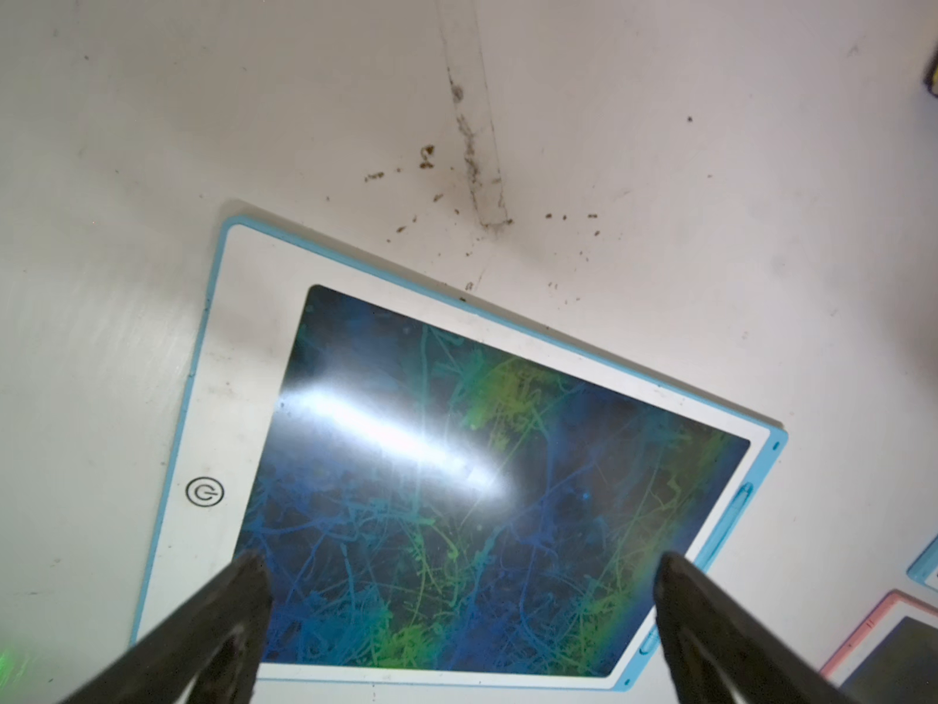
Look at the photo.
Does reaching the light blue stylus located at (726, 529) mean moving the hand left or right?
To bring the tool in line with the light blue stylus located at (726, 529), nudge it right.

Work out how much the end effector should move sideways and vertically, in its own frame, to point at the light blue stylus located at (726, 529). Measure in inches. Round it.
In gripper coordinates, pointing the fingers straight at the light blue stylus located at (726, 529) calls for a shift of 6 in right and 4 in down.

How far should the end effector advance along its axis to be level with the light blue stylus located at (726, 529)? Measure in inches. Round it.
The light blue stylus located at (726, 529) lies ahead of the gripper tips, along the gripper axis, by 4 in.

